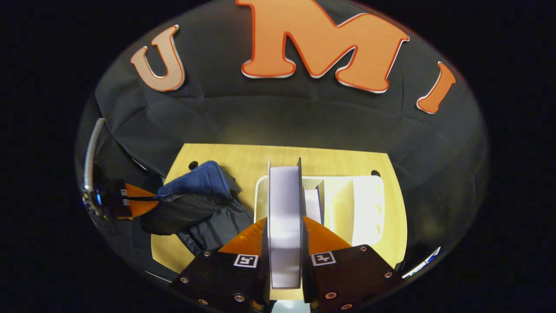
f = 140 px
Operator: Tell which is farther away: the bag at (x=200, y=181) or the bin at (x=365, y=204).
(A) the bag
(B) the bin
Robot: (A) the bag
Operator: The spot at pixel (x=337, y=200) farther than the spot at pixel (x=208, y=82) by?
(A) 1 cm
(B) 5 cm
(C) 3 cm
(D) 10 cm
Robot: (D) 10 cm
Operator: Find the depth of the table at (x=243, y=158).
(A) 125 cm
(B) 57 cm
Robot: (B) 57 cm
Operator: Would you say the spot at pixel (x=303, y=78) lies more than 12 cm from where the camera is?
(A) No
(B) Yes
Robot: (B) Yes
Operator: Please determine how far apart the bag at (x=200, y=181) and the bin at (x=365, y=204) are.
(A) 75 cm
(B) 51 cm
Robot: (B) 51 cm
